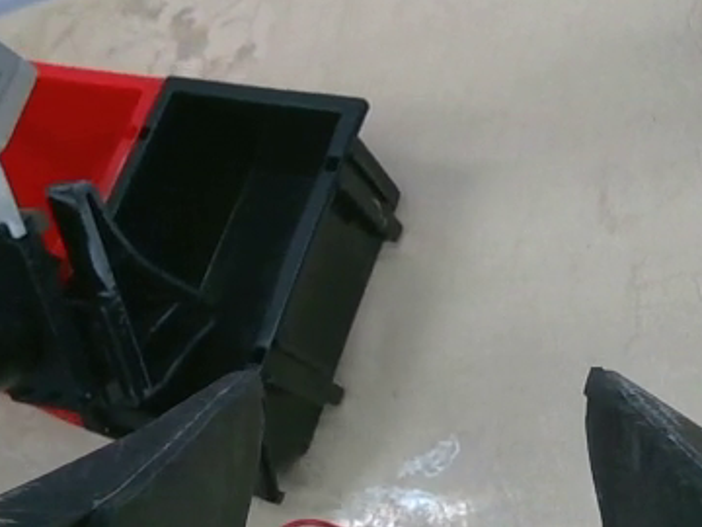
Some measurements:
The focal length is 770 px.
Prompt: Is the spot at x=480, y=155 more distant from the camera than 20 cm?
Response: yes

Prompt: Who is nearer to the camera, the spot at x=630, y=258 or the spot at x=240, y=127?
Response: It's the spot at x=630, y=258.

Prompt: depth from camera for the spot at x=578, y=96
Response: 39.3 cm.

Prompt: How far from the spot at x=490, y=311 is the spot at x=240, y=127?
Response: It comes to 16.0 cm.

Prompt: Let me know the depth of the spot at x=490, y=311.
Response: About 36.7 cm.

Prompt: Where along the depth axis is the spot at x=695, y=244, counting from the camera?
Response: Close to 33.7 cm.

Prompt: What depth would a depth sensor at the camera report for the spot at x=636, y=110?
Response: 37.6 cm from the camera.

